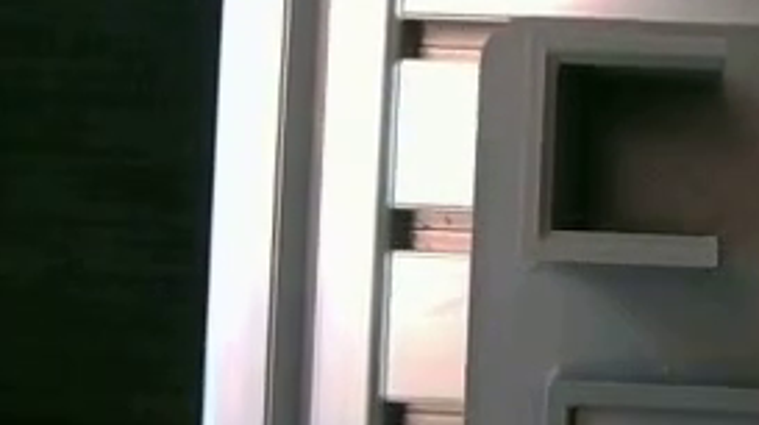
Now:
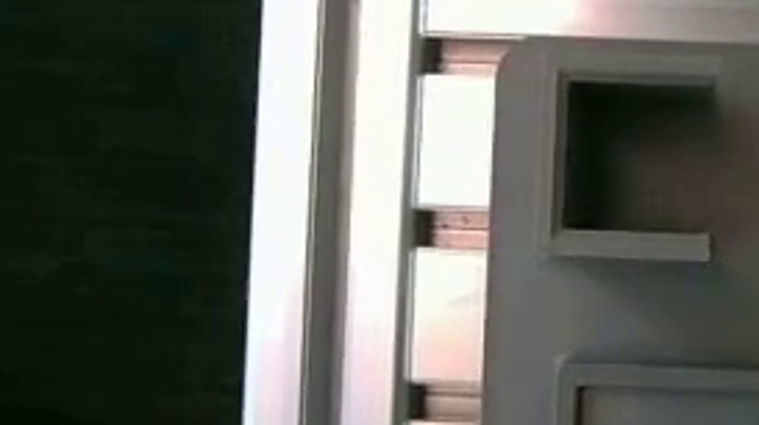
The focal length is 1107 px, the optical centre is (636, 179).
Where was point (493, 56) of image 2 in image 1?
[477, 40]
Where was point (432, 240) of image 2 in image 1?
[411, 242]
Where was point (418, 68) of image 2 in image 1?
[395, 52]
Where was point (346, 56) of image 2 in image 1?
[315, 41]
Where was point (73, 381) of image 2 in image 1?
[61, 385]
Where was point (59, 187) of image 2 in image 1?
[47, 187]
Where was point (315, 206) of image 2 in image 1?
[281, 206]
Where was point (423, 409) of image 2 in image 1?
out of view
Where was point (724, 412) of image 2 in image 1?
out of view
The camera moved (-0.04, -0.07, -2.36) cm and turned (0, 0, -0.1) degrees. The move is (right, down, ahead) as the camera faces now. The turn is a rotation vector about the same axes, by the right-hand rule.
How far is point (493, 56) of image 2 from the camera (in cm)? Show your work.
Match in image 1: (477, 40)
Lens distortion: small
With the camera's turn undone = (477, 40) rotated by (0, 0, 0.1) degrees = (477, 40)
Disparity in x = 477 - 493 = -16 px
Pixels from centre = 477 - 636 = -159 px
Depth = (focal length * move right - pixels from centre * move ahead) / disparity = (1107 * (-0.04) - (-159) * (-2.36)) / (-16) = (-44.28 - 375.24) / (-16) = -419.52 / (-16) = 26.2 cm
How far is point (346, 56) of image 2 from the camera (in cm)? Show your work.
Match in image 1: (315, 41)
Lens distortion: small
With the camera's turn undone = (315, 41) rotated by (0, 0, 0.1) degrees = (315, 40)
Disparity in x = 315 - 346 = -31 px
Pixels from centre = 315 - 636 = -321 px
Depth = (focal length * move right - pixels from centre * move ahead) / disparity = (1107 * (-0.04) - (-321) * (-2.36)) / (-31) = (-44.28 - 757.56) / (-31) = -801.84 / (-31) = 25.9 cm
